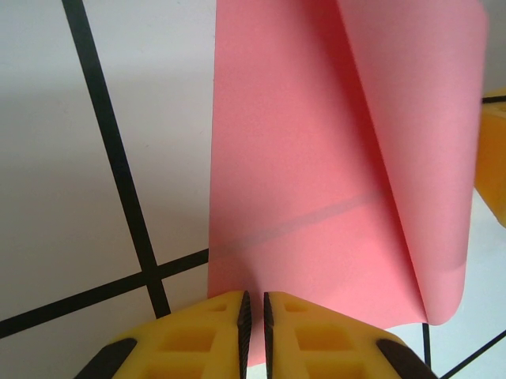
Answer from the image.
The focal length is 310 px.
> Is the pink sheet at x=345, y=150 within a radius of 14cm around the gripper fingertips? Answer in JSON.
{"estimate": true}
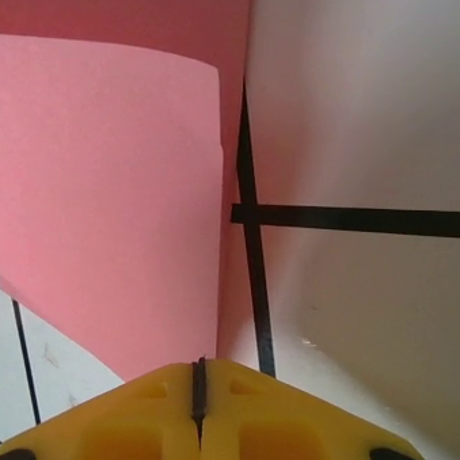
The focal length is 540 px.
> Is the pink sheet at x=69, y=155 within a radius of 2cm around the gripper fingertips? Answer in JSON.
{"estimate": false}
